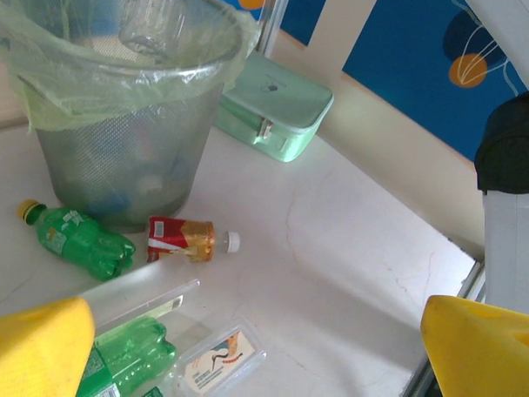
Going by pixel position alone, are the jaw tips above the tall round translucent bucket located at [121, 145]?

no

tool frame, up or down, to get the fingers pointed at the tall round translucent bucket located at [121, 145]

down

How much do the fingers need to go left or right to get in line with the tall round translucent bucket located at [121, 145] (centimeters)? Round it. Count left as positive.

14

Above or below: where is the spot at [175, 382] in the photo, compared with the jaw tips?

below

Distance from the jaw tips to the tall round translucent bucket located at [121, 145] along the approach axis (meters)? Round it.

0.28

